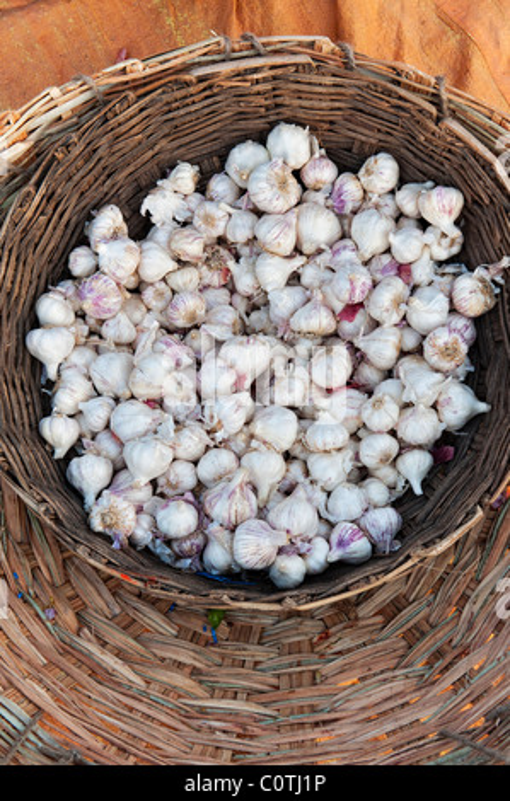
Q: Using depth, how far is the white garlic bulb located at (231, 500) from the garlic bulb located at (113, 517) (centimetres)? Round it. Write numbers in words.
A: Ten centimetres
Q: Please compute the straight-line distance between the point at (323, 680) and the point at (205, 677). (in centimetres) Round it. Write numbers in words.
A: Ten centimetres
Q: From this vantage point, how far off is the garlic bulb located at (113, 517) (centimetres)? Round it. Write numbers in words.
A: One hundred centimetres
Q: Which is closer to where the photo was taken from, the point at (24, 11) or the white garlic bulb located at (231, 500)?
A: The white garlic bulb located at (231, 500)
Q: What's the depth to the point at (205, 677) (centimetres)? Round it. Write numbers in words.
A: One hundred centimetres
Q: So how far away from us is the point at (360, 24) in this picture (centimetres)? Round it. Write numbers in words.
A: One hundred twenty-four centimetres
Q: What's the camera's distance to the point at (323, 680) (centimetres)? Round it. Write numbers in words.
A: Ninety-nine centimetres
